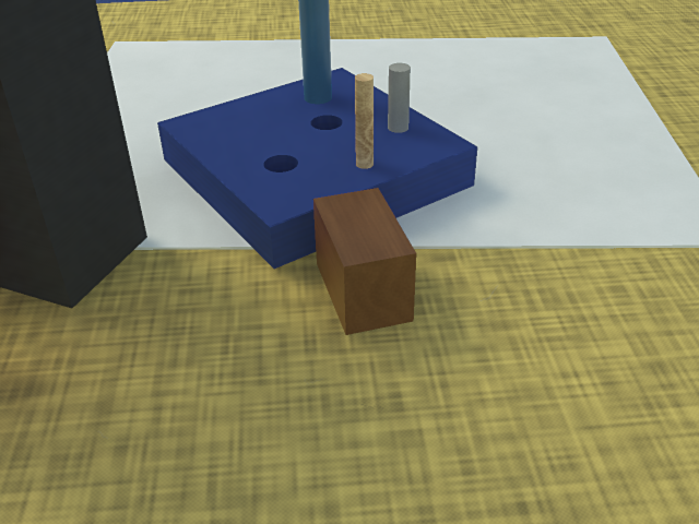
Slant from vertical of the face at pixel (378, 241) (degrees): 90
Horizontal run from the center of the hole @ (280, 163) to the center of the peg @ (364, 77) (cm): 4.0
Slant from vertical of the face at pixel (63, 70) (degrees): 0
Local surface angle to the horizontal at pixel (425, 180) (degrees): 90
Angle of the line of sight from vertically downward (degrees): 52
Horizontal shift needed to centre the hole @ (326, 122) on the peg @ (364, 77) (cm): 4.7
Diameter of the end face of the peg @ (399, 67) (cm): 1.1
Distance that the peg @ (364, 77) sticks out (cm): 4.4
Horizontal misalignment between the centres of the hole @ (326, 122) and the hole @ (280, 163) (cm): 4.6
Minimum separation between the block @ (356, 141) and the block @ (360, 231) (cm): 0.6
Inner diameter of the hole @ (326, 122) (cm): 1.7
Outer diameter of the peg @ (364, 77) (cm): 0.8
